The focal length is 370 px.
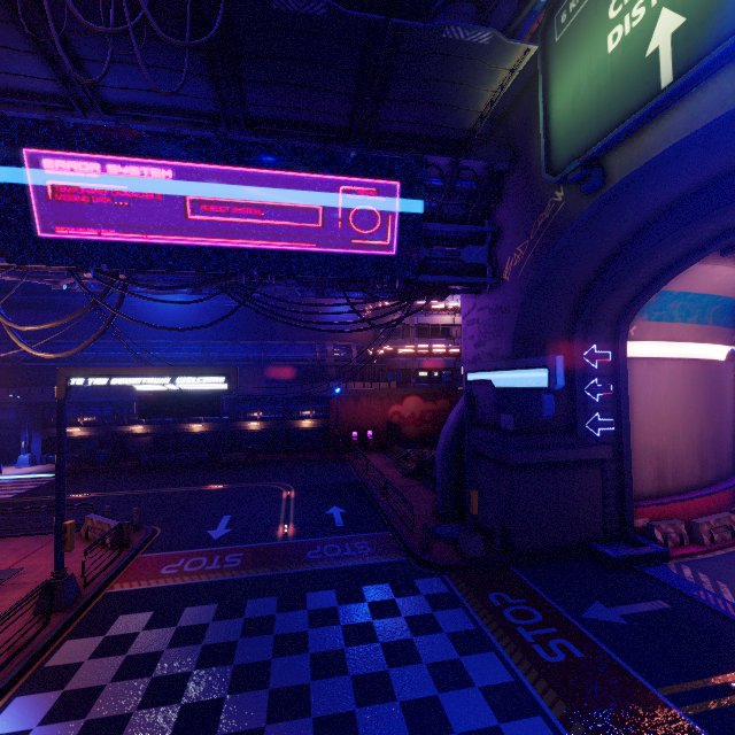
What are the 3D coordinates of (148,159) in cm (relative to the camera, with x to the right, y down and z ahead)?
(-716, -682, 1203)

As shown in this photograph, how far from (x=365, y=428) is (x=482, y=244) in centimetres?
2437

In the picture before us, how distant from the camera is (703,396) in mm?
18391

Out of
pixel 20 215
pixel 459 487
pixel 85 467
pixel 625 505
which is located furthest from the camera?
pixel 85 467

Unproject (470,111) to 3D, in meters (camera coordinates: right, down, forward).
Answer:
(3.46, -8.60, 12.37)

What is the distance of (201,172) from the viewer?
488 inches

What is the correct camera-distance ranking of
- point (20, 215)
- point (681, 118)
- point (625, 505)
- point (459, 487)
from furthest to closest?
point (459, 487), point (625, 505), point (20, 215), point (681, 118)

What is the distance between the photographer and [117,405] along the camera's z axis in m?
33.3

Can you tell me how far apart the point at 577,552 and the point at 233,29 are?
795 inches

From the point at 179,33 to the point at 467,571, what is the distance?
60.4 ft

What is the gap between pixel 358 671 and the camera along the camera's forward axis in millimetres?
8711

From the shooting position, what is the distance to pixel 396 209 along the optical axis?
13867 mm

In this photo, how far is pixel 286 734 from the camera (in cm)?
717

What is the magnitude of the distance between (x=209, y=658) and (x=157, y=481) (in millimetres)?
20224

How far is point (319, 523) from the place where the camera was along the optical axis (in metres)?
18.0

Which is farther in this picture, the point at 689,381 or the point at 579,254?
the point at 689,381

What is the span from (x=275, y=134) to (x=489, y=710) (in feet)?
55.7

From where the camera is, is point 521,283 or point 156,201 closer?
point 156,201

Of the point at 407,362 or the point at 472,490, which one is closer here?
the point at 472,490

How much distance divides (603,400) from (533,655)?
1028 centimetres

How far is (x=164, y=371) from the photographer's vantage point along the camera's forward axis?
11.9 m

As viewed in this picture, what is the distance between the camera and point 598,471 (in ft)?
48.4

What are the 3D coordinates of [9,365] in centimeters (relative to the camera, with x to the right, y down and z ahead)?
(-2942, -14, 3022)
